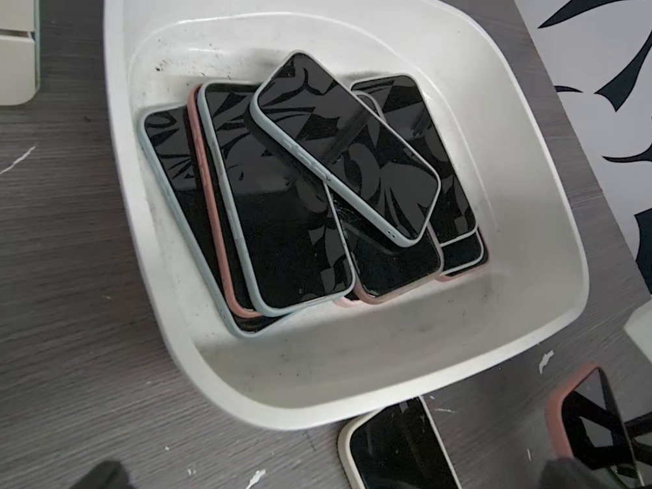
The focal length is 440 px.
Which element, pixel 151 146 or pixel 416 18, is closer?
pixel 151 146

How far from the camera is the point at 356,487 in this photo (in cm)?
26.9

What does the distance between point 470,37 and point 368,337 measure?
28.0 cm

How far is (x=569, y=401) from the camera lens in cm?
28.3

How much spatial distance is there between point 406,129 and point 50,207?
269 millimetres

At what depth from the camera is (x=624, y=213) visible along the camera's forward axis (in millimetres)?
658

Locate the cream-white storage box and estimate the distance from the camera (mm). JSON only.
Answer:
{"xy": [121, 68], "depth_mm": 203}

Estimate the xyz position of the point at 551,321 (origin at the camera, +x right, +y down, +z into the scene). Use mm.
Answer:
(161, 51, 311)

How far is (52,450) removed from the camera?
20.5cm

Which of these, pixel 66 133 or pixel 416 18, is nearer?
pixel 66 133

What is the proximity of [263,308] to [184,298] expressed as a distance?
48 mm

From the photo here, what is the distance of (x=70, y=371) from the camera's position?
0.219 metres

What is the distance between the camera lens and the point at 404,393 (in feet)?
0.738

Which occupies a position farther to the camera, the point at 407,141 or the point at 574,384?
the point at 407,141

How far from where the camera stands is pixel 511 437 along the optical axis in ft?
1.179

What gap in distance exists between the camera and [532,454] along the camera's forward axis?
0.364 meters

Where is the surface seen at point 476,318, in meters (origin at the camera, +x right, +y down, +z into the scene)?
(0.127, 0.058, 0.368)

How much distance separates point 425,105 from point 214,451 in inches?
12.18
